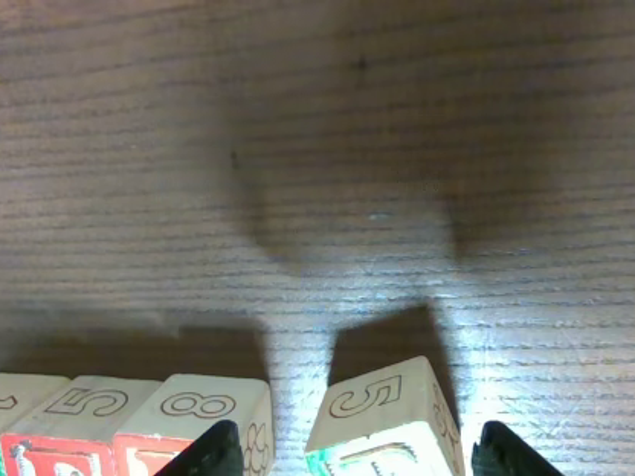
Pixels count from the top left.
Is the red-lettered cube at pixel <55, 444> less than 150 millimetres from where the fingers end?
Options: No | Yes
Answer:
Yes
